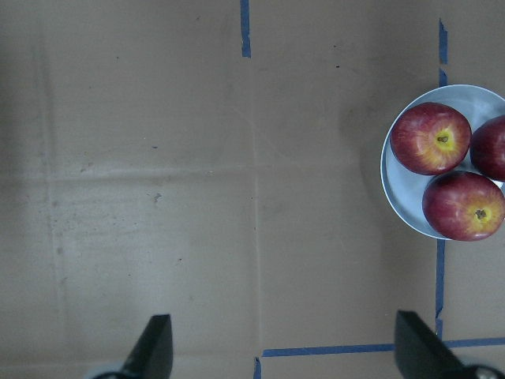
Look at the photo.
the dark red apple located at (488, 138) along-axis distance ahead of gripper (inches):
9.6
offset from gripper axis to the dark red apple located at (488, 138) (inches; count right and down as positive):
[+9.5, -3.6]
